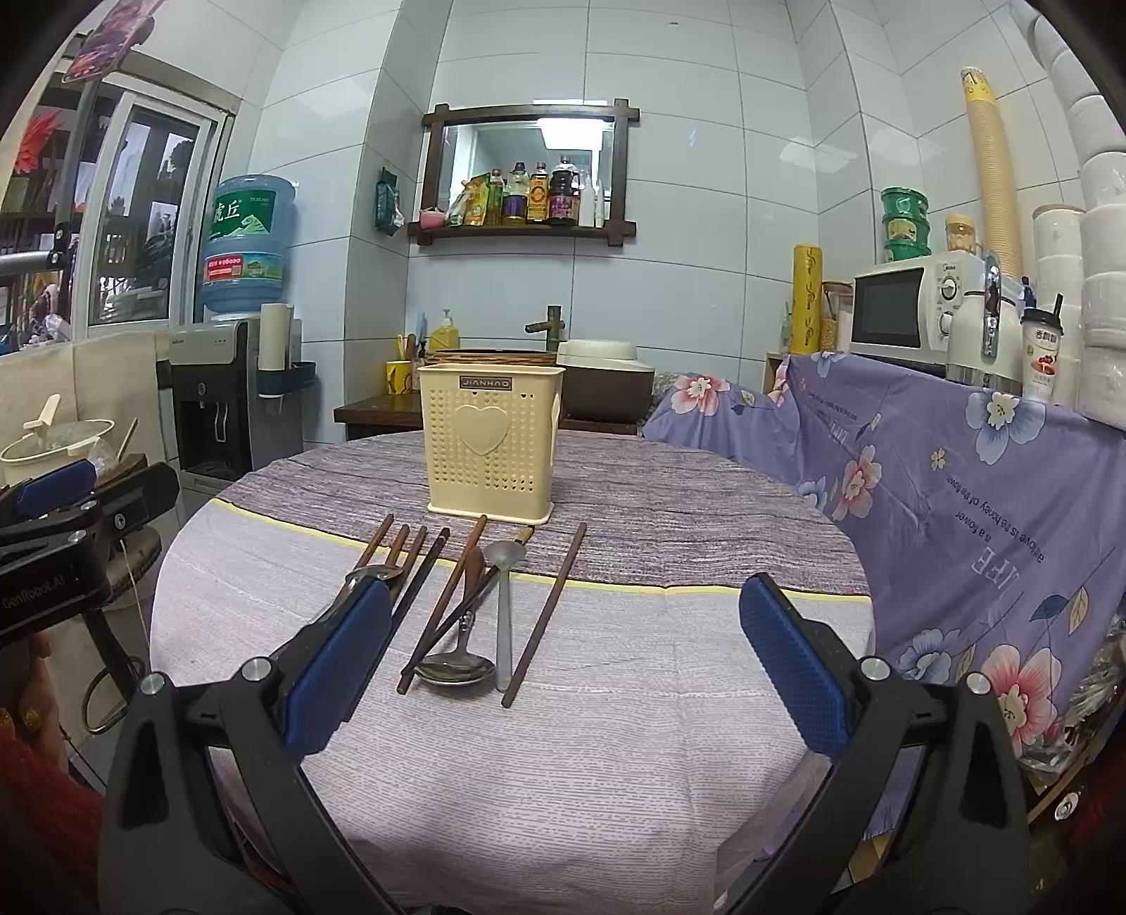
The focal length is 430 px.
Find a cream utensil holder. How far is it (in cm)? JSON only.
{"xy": [490, 421], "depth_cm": 41.7}
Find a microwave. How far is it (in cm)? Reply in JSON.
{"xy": [905, 303], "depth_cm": 71.8}
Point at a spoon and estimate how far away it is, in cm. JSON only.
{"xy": [506, 554], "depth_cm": 35.1}
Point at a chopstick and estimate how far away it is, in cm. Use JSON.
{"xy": [576, 541], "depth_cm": 40.4}
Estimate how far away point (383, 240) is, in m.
1.176
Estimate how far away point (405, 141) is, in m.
1.139
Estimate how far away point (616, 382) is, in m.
0.962
